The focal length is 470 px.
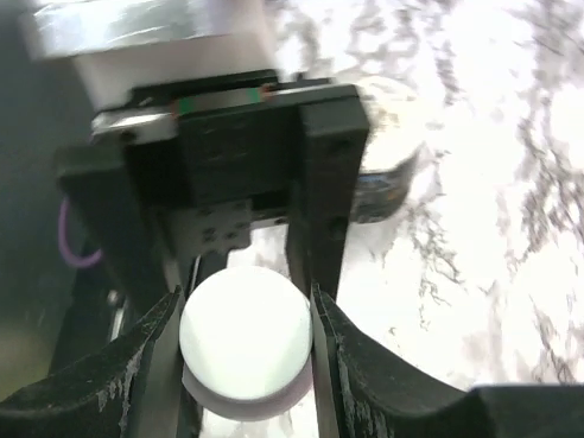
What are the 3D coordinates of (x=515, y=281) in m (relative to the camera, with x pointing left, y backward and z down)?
(-0.206, -0.437, 0.058)

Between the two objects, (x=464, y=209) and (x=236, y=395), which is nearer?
(x=236, y=395)

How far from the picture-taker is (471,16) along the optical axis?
23.41 inches

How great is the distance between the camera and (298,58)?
23.19 inches

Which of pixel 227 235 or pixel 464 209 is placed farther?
pixel 464 209

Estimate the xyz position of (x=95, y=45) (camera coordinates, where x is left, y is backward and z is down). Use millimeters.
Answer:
(40, -94, -35)

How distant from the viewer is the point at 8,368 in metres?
0.439

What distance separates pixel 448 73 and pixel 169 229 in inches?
18.30

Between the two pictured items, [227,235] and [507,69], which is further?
[507,69]

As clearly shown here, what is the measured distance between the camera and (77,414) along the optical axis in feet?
0.200

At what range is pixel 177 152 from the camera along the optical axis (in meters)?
0.158

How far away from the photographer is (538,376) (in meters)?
0.397

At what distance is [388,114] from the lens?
395mm

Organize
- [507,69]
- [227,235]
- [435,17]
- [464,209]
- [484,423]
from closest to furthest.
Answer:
[484,423] < [227,235] < [464,209] < [507,69] < [435,17]

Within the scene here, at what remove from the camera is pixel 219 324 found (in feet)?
0.428

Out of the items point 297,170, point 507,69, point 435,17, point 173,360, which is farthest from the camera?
point 435,17

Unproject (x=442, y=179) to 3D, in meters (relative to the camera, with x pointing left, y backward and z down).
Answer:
(-0.155, -0.493, -0.040)

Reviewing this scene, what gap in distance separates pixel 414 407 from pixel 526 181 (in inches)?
18.92

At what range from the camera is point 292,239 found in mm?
195

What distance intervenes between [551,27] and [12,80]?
69.2cm

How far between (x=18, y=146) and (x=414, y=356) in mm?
524

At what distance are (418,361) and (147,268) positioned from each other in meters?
0.318

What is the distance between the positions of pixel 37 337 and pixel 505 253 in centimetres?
46.8
